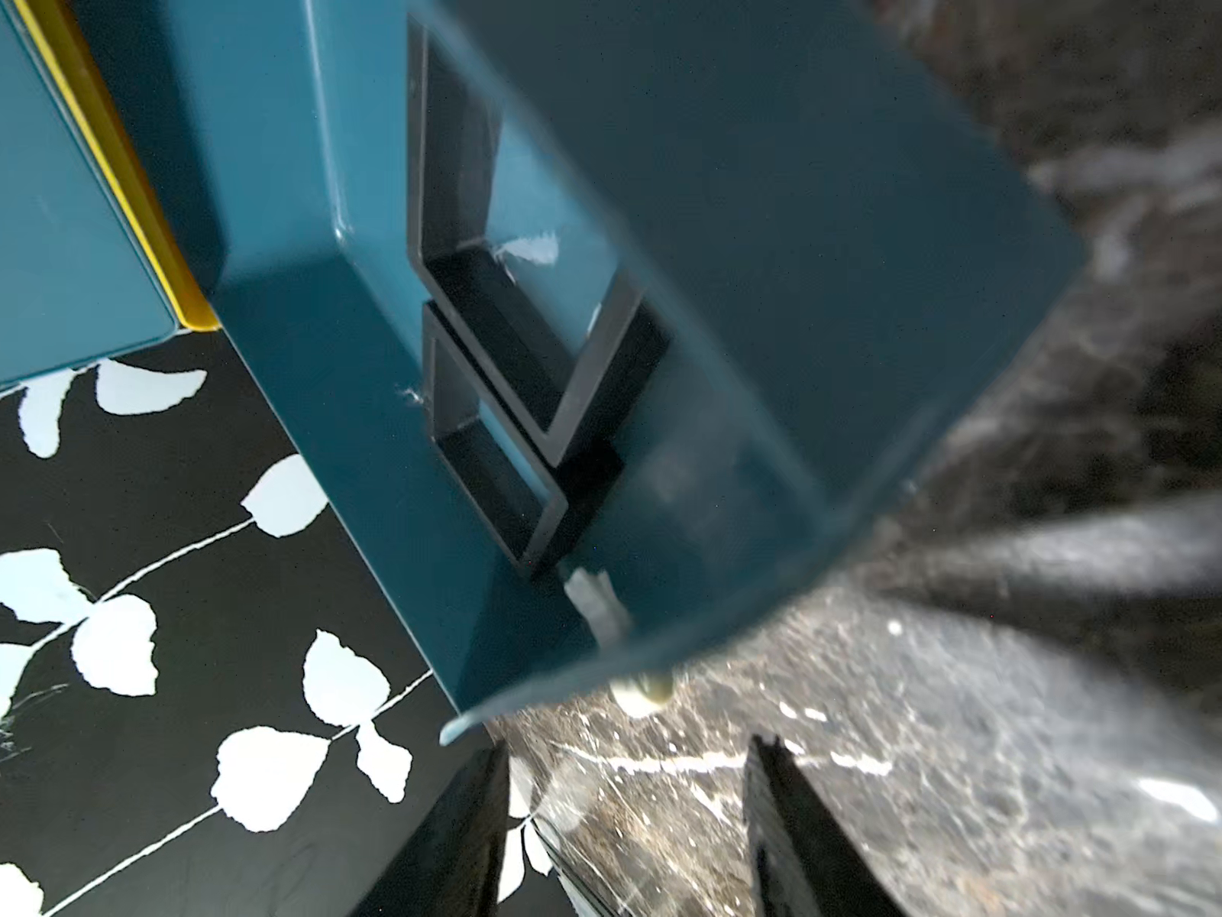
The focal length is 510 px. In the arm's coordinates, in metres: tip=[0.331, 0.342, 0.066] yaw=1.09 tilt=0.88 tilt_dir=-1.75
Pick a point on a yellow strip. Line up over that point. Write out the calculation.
Yellow strip: pixel (111, 157)
Going straight down, the gripper lands at: (787, 608)
Error right in the picture ≈ -0.181 m
Error up in the picture ≈ 0.072 m
Picture right, in the arm's axes = (cos(yaw), sin(yaw)) = (cos(1.09), sin(1.09)) = (0.462, 0.887)
Picture up, in the arm's axes = (-sin(yaw), cos(yaw)) = (-0.887, 0.462)
Move = error right · picture right + error up · picture up = -0.181 · (0.462, 0.887) + 0.072 · (-0.887, 0.462) = (-0.147, -0.127) m
New position = tip + move = (0.331, 0.342) + (-0.147, -0.127) = (0.184, 0.215) m
Distance to move = √((-0.147)² + (-0.127)²) = 0.194 m
Lined up already (within 0.02 m)? 0.194 ≥ 0.02, so no
